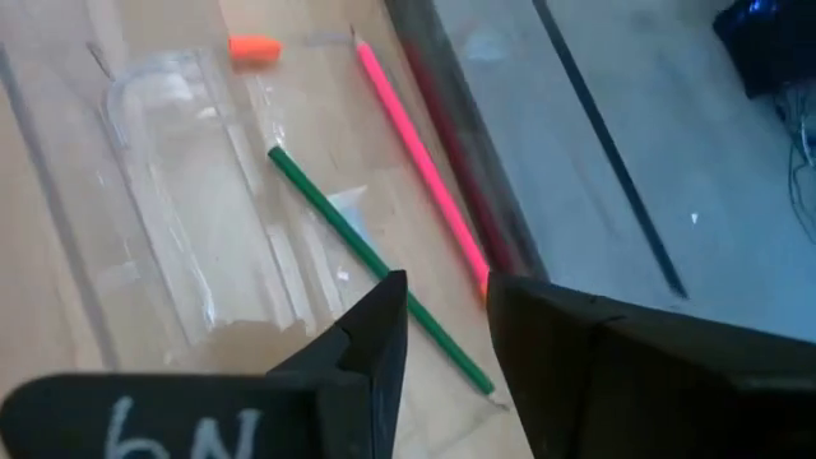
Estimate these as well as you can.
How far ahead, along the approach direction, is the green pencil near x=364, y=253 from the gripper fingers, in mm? 94 mm more.
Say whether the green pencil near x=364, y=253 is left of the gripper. Yes
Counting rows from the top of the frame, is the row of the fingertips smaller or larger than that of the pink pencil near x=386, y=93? The row number is larger for the fingertips.
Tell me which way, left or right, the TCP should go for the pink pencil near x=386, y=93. That's left.
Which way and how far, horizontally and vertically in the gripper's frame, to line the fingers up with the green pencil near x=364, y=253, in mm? Go 32 mm left and 29 mm down.
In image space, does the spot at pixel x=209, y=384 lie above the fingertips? No.
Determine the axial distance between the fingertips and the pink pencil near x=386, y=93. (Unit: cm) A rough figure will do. It's 16 cm.
